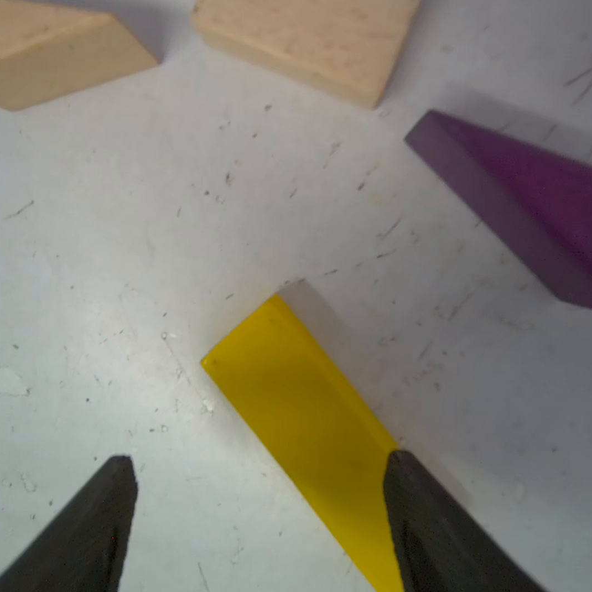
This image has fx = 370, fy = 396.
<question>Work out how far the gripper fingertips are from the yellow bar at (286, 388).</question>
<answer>About 24 millimetres.</answer>
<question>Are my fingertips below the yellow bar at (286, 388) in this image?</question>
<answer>Yes.</answer>
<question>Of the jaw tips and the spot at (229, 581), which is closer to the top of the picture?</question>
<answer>The jaw tips.</answer>
